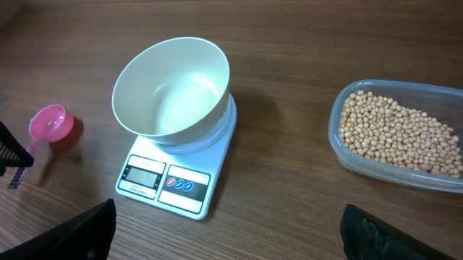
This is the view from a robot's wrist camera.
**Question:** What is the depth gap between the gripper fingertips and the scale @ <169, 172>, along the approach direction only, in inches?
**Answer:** Roughly 8.3 inches.

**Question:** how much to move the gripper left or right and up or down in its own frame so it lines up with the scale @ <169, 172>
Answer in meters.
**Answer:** 0.088 meters left, 0.127 meters down.

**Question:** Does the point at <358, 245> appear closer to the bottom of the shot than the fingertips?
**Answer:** Yes.

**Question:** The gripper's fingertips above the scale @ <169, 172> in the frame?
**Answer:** No.

